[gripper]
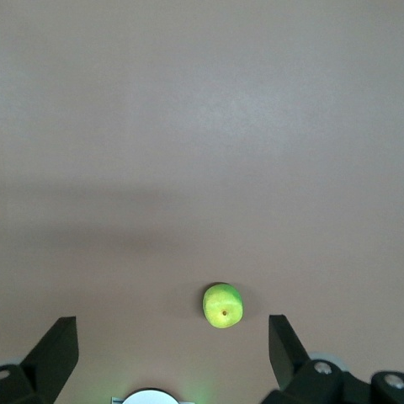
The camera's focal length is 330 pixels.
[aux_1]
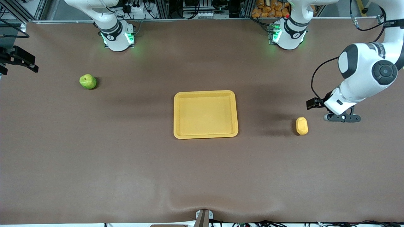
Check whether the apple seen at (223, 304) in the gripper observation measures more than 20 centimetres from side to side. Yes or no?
No
